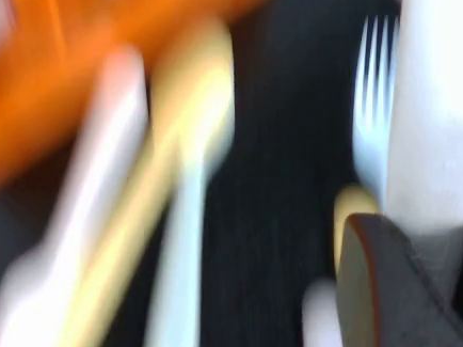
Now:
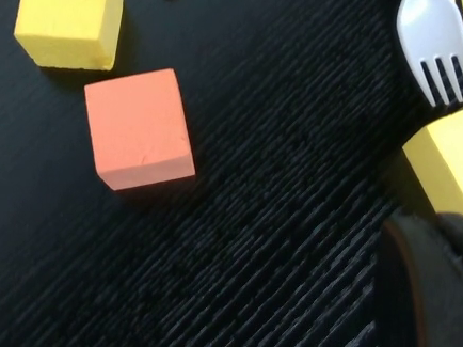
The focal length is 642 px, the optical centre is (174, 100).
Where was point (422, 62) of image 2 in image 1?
out of view
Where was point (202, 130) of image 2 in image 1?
out of view
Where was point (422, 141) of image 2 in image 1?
out of view
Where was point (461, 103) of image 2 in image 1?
out of view
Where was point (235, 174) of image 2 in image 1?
out of view
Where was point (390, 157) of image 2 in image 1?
out of view
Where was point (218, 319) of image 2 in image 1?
out of view
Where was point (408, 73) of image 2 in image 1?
out of view
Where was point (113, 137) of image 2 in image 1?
out of view
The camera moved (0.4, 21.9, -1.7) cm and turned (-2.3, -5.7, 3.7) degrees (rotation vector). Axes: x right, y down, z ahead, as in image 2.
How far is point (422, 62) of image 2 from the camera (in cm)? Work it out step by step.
Match in image 1: out of view, so can't triangulate
Depth by eye ≈ 27.2 cm
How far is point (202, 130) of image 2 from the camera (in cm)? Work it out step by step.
Match in image 1: out of view, so can't triangulate
Depth by eye ≈ 27.3 cm
